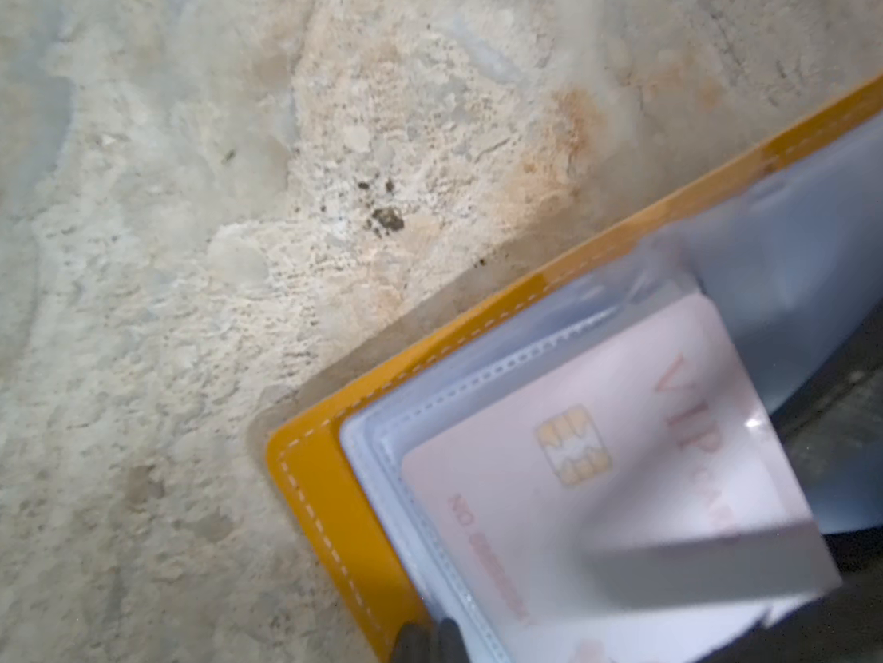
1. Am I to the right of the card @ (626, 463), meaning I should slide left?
nope
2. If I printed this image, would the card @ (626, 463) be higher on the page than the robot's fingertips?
yep
